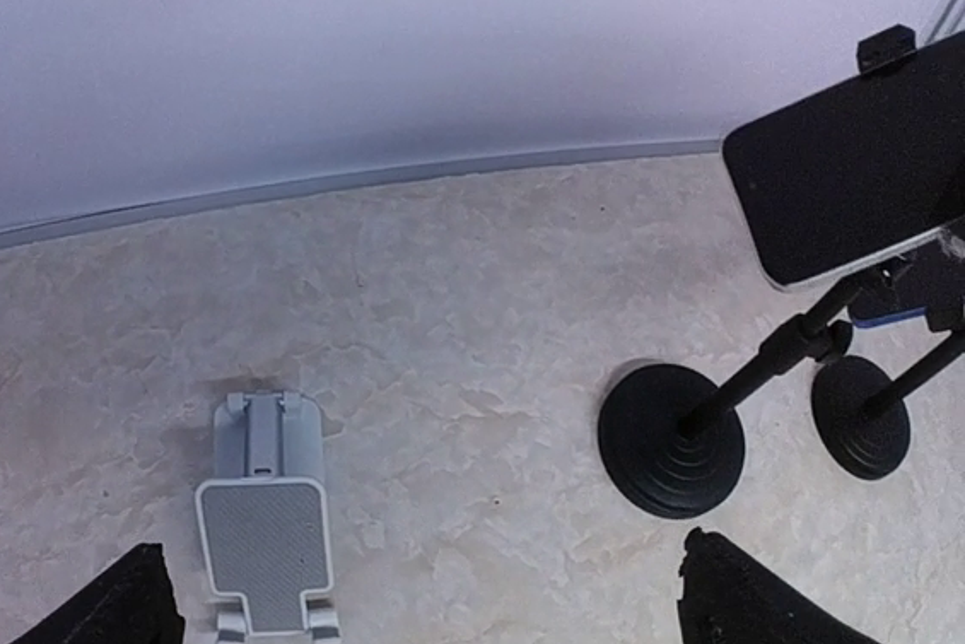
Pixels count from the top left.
[request] If the robot turned its wrist camera as little as possible so that the silver-edged phone located at x=854, y=180 ended up dead centre, would it turn right or left?
[reply] right
[request] Which way should the wrist camera pan, right or left, to push the silver-edged phone located at x=854, y=180 out of the image soonest?
[reply] left
